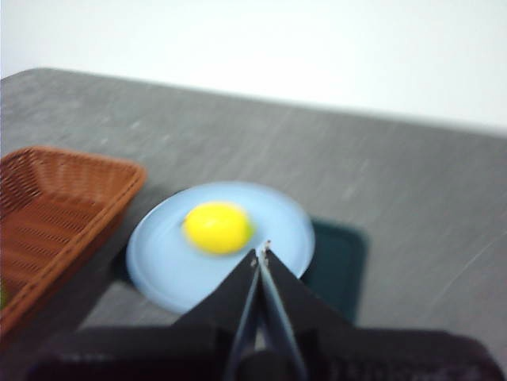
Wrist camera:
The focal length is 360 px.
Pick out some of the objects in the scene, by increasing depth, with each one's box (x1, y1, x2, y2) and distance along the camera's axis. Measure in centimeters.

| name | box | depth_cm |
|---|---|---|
| green object | [0, 283, 8, 309] | 31.5 |
| yellow lemon | [183, 202, 254, 255] | 37.1 |
| light blue plate | [127, 182, 314, 314] | 37.6 |
| green object | [302, 221, 368, 322] | 38.6 |
| brown wicker basket | [0, 146, 146, 339] | 45.9 |

